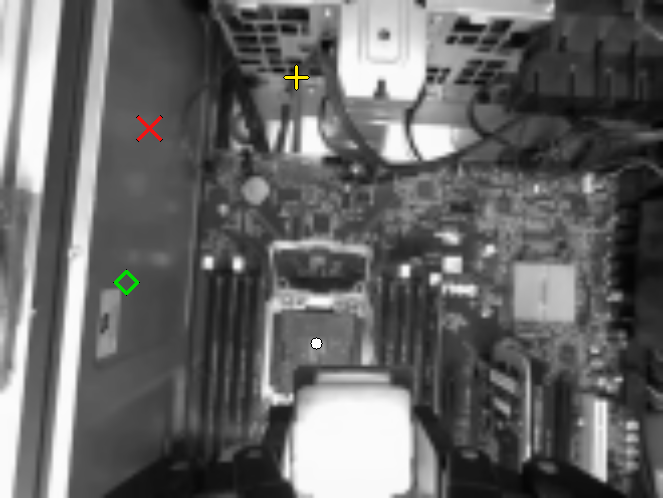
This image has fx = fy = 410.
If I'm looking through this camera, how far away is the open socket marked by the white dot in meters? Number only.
0.292
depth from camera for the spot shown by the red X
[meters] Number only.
0.208
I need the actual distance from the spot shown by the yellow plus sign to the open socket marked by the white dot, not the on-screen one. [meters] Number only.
0.197
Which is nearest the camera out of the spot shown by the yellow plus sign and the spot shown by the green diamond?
spot shown by the green diamond
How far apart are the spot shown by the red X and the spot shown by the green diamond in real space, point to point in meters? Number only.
0.079
